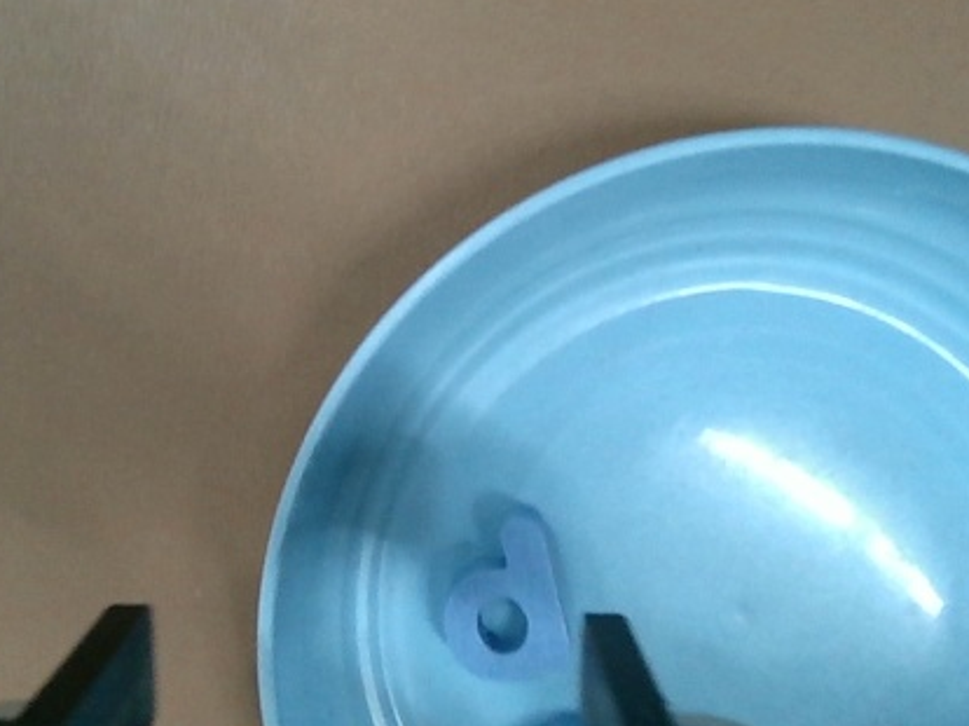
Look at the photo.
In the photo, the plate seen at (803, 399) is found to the right of the gripper.
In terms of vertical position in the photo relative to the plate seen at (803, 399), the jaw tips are further down.
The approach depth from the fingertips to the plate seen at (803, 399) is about 2.7 cm.
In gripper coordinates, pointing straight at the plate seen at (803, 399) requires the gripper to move up.
